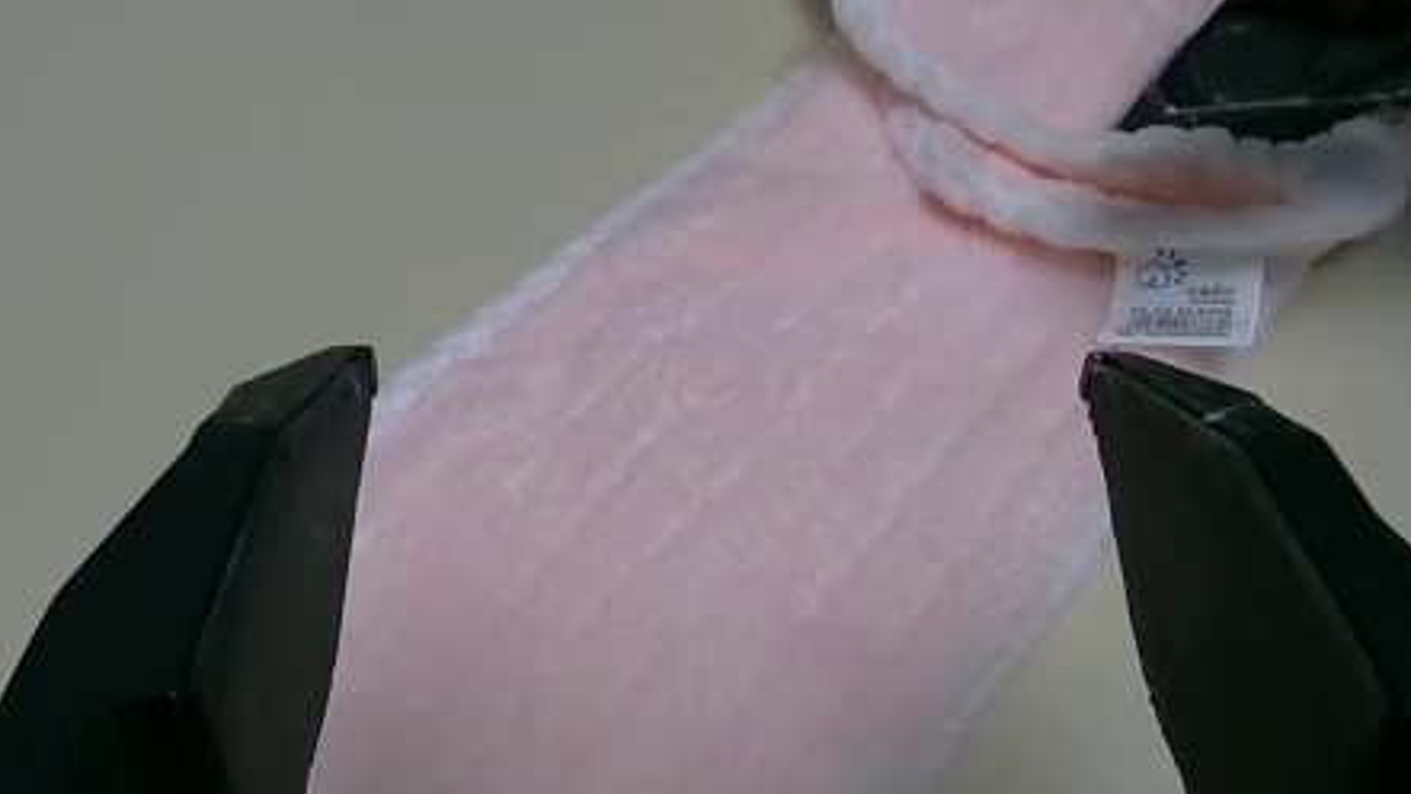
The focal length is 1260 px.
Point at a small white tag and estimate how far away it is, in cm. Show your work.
Position in the image: (1198, 299)
Opposite edges: (1111, 299), (1262, 299)
Apparent span = 1262 − 1111 = 151 px
Real span ≈ 2.7 cm
Depth = focal length × real span / apparent span = 1260 × 2.7 / 151 = 22.5 cm
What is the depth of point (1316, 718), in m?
0.078
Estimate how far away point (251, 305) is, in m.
0.278
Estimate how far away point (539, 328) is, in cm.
26.1
